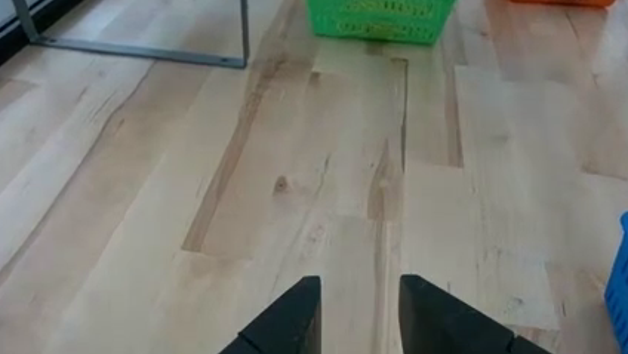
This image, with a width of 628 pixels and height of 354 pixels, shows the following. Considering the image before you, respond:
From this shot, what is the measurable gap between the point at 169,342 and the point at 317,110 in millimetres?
221

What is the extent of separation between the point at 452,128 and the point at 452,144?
0.02 m

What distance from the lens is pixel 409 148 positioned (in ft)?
1.18

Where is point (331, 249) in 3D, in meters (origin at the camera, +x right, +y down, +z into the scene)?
(0.010, 0.044, 0.284)

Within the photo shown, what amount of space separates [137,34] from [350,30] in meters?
0.21

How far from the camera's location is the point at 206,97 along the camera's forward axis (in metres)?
0.40

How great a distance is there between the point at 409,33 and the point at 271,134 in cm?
19.8

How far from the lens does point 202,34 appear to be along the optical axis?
0.48 m

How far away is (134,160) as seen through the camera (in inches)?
13.40

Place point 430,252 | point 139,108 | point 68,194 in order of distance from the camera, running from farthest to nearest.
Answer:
1. point 139,108
2. point 68,194
3. point 430,252

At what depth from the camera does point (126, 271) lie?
26.9 cm

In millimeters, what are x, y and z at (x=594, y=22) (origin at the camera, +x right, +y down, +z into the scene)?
(314, -172, 542)

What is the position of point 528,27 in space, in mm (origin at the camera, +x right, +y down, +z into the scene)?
(232, -161, 526)

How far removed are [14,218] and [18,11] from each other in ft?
0.78

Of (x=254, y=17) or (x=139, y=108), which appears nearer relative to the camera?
(x=139, y=108)

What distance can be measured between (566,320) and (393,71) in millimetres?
267

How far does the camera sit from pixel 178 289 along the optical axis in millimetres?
261

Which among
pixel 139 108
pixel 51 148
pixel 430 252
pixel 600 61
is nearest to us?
pixel 430 252

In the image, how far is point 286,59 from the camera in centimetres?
45.3

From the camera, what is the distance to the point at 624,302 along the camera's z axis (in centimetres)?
23.5

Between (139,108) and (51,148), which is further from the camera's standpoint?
(139,108)

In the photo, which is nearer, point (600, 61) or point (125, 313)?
point (125, 313)

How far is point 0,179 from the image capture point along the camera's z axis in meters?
0.32
